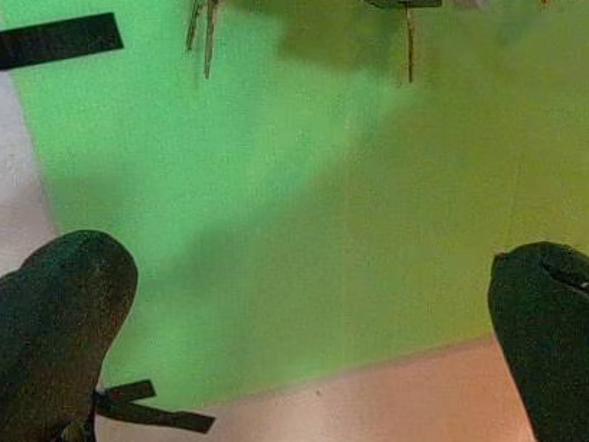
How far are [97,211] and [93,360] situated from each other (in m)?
0.229

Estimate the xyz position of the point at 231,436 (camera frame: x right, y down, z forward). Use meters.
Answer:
(-0.043, 0.149, 0.406)

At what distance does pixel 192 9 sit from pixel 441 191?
0.185m

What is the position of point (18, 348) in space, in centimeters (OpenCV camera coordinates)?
(-3.1, 1.5, 6.5)

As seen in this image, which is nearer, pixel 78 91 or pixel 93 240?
pixel 93 240

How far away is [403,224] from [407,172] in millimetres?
35

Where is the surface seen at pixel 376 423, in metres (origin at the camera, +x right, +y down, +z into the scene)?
(0.061, 0.153, 0.449)

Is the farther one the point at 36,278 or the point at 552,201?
the point at 552,201

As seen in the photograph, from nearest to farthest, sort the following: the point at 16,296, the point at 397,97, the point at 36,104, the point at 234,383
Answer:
the point at 16,296, the point at 36,104, the point at 397,97, the point at 234,383

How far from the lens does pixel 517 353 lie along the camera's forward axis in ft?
0.306

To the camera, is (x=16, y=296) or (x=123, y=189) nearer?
(x=16, y=296)

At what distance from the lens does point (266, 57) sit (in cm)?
29.0

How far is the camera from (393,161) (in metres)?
0.344

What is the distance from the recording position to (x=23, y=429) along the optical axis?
6.4cm

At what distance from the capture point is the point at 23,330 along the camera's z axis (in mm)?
68

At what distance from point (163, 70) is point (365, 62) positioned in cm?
10.5

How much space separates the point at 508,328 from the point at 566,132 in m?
0.321

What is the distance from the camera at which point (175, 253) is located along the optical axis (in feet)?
1.069

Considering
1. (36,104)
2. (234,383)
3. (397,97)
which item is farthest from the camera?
(234,383)

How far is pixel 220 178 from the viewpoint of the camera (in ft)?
1.029

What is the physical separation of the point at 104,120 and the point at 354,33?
13.1 cm

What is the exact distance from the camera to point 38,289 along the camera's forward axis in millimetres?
76

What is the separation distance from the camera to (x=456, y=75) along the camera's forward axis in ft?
1.089
